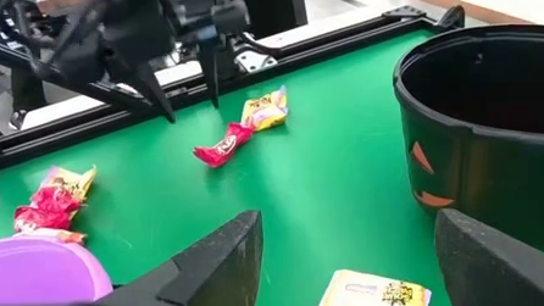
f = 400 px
Question: How far left or right should I steer the arm to line up with the yellow candy packet at (266, 110)?
Answer: 73 millimeters left

Question: What's the camera's distance to the yellow candy packet at (266, 110)?
Answer: 533 millimeters

